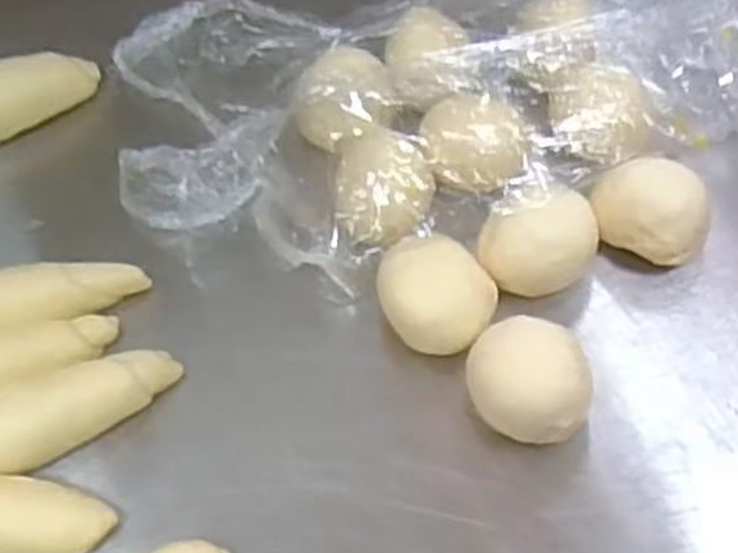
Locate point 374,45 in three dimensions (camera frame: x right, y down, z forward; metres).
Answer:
(0.004, -0.131, 0.540)

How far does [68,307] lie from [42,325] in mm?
14

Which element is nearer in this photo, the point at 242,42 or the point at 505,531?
the point at 505,531

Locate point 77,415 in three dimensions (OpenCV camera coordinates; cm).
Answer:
(-12.8, 6.1, 42.7)

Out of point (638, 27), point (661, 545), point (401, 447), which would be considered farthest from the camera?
point (638, 27)

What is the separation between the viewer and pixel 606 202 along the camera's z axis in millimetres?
476

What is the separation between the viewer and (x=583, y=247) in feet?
1.52

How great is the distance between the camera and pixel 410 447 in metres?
0.44

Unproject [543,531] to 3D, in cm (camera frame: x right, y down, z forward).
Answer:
(7.7, 11.3, 40.7)

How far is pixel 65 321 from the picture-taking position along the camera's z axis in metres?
0.46

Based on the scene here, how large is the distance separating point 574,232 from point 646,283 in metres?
0.05

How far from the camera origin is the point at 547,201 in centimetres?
45.9

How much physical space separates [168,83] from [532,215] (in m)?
0.23

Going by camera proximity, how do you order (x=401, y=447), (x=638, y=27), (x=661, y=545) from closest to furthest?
(x=661, y=545), (x=401, y=447), (x=638, y=27)

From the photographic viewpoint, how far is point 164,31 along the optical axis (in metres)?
0.58

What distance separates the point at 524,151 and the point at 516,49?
0.214 ft

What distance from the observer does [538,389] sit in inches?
16.05

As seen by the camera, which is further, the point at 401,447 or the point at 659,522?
the point at 401,447

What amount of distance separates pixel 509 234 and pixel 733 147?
0.16 metres

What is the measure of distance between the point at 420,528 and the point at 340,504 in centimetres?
4.0

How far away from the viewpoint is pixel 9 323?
45.7 cm

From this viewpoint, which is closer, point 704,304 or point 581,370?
point 581,370

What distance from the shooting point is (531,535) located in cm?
40.7
